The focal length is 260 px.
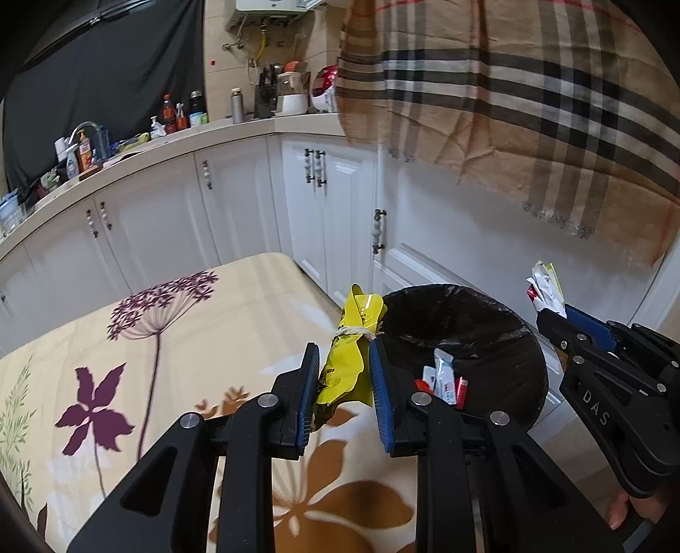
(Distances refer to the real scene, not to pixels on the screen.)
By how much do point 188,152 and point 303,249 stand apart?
24.77 inches

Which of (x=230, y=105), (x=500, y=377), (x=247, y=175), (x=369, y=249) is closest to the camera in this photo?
(x=500, y=377)

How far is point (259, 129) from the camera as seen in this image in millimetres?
824

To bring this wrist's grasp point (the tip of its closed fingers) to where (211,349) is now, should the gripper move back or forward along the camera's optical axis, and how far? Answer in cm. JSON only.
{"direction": "forward", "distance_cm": 8.1}

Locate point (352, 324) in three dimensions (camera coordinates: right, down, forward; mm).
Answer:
(5, 20, 133)

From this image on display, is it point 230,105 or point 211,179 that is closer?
point 211,179

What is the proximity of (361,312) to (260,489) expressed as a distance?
105 millimetres

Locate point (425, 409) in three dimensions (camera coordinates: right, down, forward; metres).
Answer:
(0.026, 0.039, 0.073)

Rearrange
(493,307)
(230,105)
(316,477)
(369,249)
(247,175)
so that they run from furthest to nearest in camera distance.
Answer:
(230,105), (247,175), (369,249), (493,307), (316,477)

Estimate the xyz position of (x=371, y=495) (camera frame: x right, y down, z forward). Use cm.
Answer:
(1.7, 12.8, 12.1)

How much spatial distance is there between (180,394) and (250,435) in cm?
16.5

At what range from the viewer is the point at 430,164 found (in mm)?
359

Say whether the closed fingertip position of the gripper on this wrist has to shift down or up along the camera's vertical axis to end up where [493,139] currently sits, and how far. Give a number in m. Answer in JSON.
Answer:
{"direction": "up", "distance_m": 0.227}

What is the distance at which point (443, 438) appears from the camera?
0.060 meters

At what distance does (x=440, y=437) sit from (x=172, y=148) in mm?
1011

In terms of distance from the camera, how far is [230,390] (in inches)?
7.13

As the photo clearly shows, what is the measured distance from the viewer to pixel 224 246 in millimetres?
1024

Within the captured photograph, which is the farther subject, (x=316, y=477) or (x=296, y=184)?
(x=296, y=184)

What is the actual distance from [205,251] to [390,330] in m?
0.900

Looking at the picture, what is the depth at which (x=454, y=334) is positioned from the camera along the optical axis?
0.410 m

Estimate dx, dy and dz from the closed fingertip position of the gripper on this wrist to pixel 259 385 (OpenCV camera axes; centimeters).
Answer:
(-6.6, 4.3, 5.5)

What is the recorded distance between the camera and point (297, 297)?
26.5cm

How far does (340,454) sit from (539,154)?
0.365 metres

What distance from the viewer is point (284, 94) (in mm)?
957

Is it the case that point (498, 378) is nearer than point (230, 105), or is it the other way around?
point (498, 378)

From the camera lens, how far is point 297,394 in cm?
8.4

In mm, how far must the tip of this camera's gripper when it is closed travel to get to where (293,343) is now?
99
